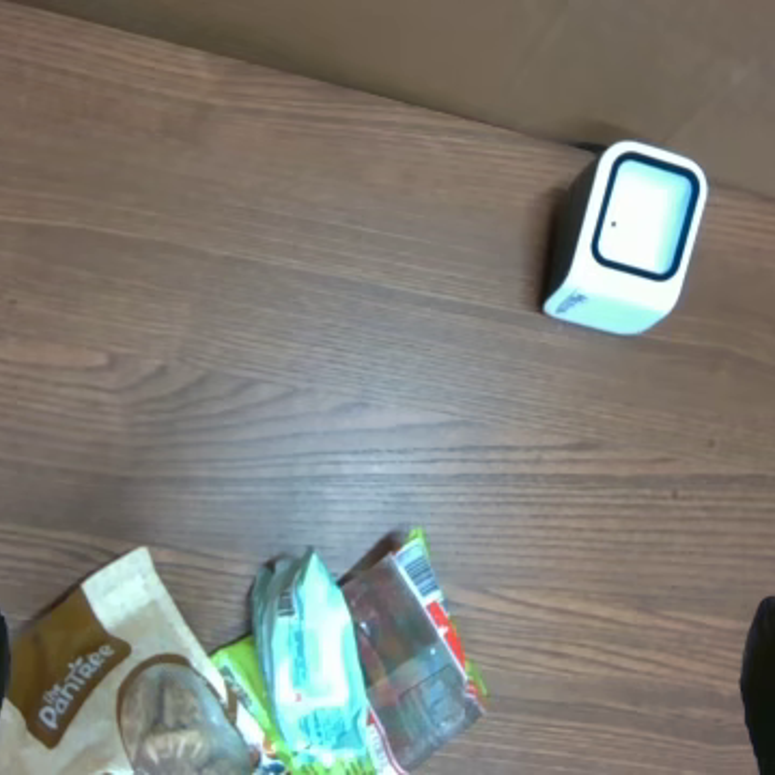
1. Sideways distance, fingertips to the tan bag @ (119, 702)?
0.142 meters to the left
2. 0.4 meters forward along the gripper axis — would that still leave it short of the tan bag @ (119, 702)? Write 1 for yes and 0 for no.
0
